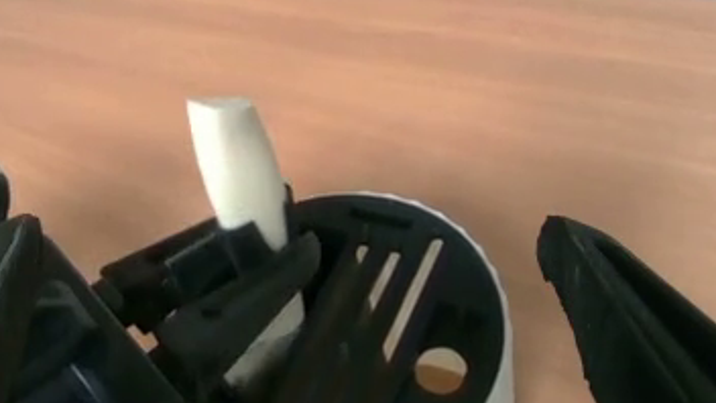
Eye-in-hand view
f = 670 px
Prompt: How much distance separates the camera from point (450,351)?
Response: Approx. 0.264 m.

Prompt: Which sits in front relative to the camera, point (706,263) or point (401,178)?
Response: Point (706,263).

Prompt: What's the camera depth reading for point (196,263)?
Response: Approx. 0.247 m.

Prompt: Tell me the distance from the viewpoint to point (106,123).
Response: Approx. 0.752 m.

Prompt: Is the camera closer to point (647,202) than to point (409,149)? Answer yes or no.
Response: Yes.

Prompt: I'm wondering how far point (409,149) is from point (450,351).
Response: Approx. 0.385 m.

